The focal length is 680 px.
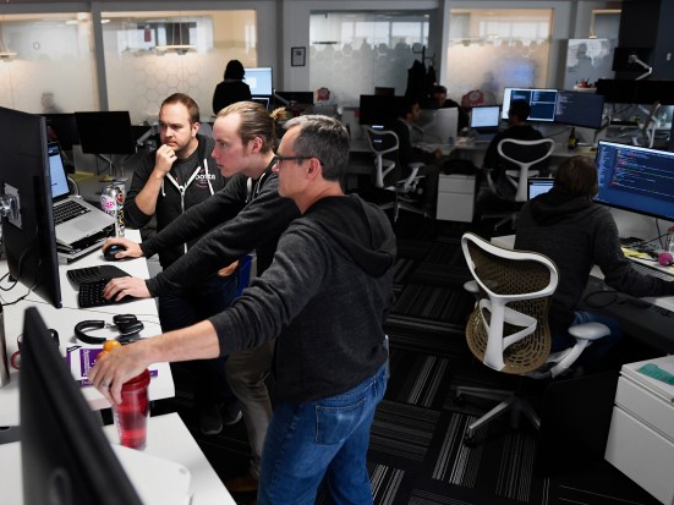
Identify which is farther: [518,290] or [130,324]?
[518,290]

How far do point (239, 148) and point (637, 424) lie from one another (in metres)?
1.88

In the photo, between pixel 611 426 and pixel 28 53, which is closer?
pixel 611 426

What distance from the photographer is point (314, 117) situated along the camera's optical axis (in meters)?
1.78

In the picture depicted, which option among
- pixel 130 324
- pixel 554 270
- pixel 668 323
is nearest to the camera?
pixel 130 324

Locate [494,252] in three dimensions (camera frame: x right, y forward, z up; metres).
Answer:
(0.64, 2.77, 0.00)

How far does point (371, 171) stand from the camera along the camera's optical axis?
290 inches

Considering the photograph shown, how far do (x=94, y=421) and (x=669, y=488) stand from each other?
255 cm

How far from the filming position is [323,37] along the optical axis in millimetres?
9400

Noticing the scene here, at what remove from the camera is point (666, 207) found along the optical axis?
3.43 metres

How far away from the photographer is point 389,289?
1.83 metres

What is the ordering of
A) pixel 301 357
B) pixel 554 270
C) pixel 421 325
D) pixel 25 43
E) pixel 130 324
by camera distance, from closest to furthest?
pixel 301 357 → pixel 130 324 → pixel 554 270 → pixel 421 325 → pixel 25 43

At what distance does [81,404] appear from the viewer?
0.64m

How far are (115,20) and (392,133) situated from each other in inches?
178

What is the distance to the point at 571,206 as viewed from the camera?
299 centimetres

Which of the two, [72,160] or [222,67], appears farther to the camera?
[222,67]

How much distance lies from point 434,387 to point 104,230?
72.0 inches

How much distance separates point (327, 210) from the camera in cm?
166

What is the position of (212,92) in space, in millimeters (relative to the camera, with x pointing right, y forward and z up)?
(-1655, 9097, 2126)

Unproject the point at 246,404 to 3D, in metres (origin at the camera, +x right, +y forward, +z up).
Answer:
(-0.34, 2.57, -0.57)

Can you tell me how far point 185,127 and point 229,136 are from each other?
2.39 feet

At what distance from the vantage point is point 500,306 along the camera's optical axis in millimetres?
2820

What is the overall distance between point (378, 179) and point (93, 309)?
15.4 ft
